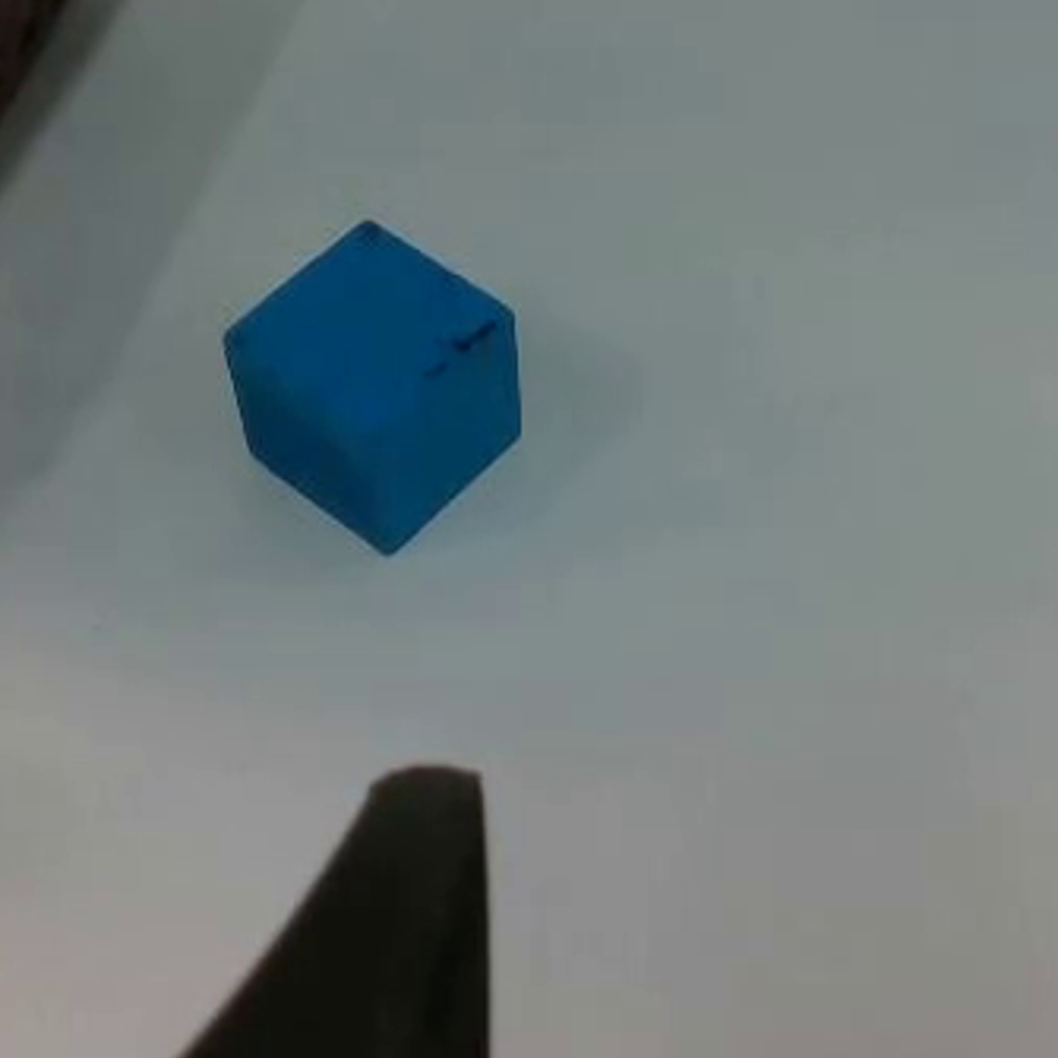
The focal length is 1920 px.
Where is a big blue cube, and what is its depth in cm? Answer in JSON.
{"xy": [377, 383], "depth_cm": 43.7}
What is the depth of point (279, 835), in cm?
42.0
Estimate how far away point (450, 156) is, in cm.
55.7
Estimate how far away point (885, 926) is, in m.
0.40
